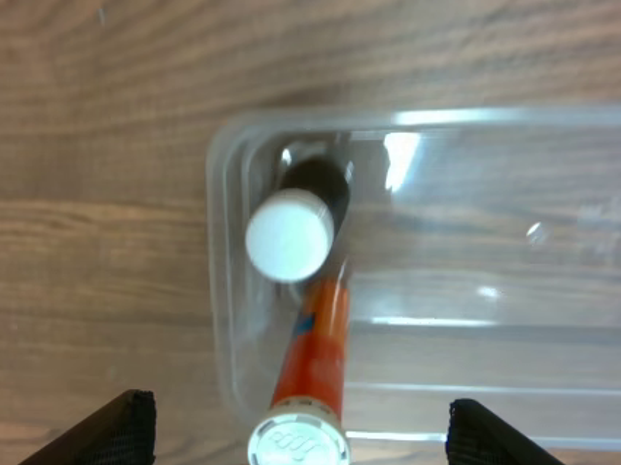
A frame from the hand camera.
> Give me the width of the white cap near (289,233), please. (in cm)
3.2
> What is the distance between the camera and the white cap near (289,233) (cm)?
16.0
